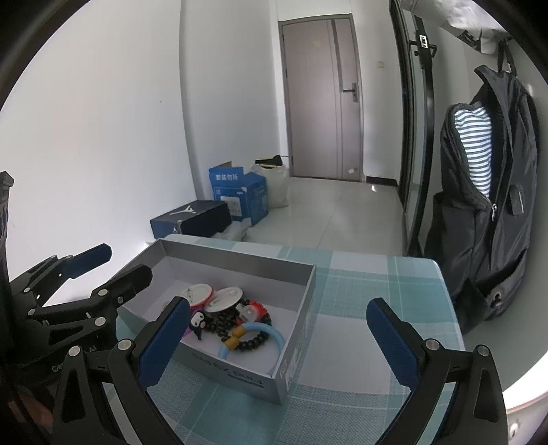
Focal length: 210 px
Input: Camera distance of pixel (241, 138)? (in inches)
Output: It's about 61 in away.
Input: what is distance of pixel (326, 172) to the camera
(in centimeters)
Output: 223 cm from the camera.
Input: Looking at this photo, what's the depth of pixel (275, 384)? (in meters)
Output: Close to 0.09 m.
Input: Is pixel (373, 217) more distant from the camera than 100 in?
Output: no
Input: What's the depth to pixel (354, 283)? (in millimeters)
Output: Approximately 225 mm.
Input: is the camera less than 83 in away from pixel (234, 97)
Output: yes
